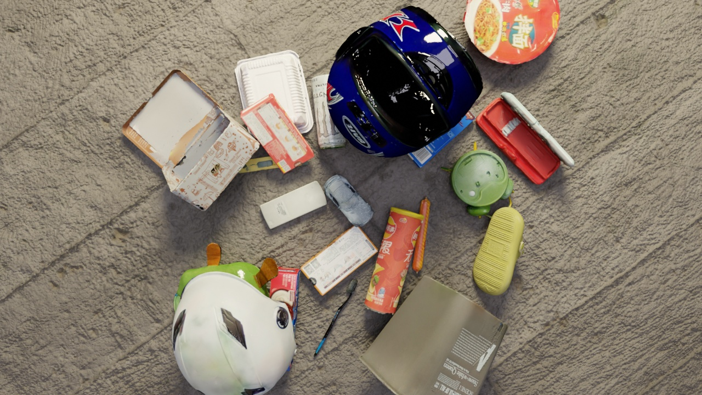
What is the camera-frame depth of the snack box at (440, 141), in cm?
105.5
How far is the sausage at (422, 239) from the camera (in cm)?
106.9
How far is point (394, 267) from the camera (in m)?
1.008
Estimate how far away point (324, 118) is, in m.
1.000
